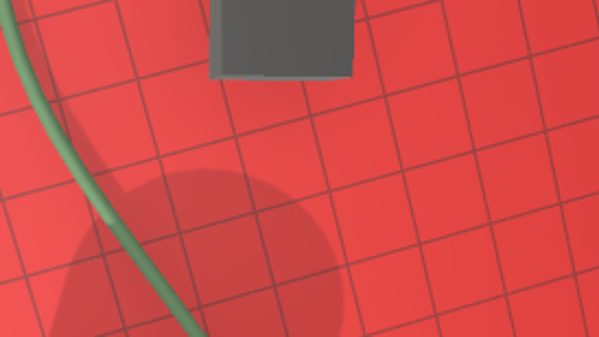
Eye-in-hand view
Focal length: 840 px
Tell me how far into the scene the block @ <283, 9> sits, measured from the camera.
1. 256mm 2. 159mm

1

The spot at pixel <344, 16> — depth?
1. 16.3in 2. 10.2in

2

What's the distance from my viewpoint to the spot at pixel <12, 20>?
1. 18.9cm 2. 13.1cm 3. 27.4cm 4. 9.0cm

3

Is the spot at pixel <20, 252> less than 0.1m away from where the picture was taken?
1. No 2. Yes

1

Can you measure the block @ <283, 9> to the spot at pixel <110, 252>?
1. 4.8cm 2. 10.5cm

2

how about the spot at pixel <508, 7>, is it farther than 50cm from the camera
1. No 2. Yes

1

